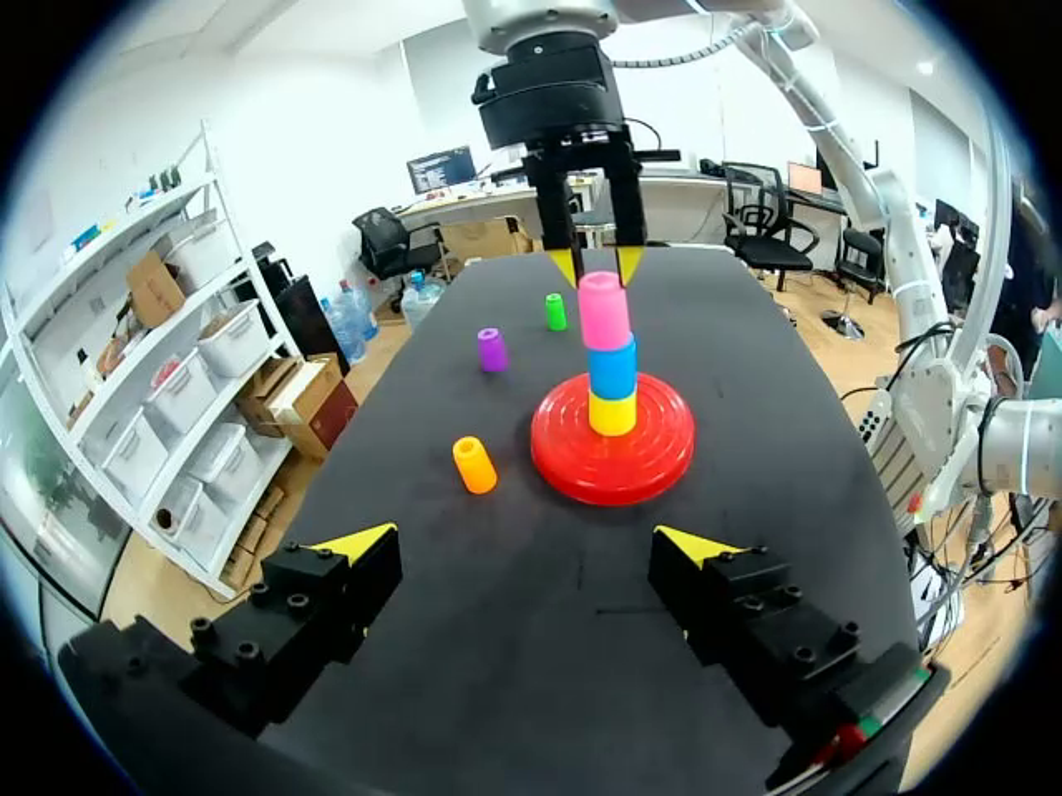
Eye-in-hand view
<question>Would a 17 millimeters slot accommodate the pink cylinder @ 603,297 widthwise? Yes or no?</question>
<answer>no</answer>
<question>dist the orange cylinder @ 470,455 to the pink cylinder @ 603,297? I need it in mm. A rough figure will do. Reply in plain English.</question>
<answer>181 millimeters or so.</answer>
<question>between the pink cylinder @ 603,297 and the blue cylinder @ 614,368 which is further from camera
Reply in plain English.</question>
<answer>The blue cylinder is the farther one.</answer>
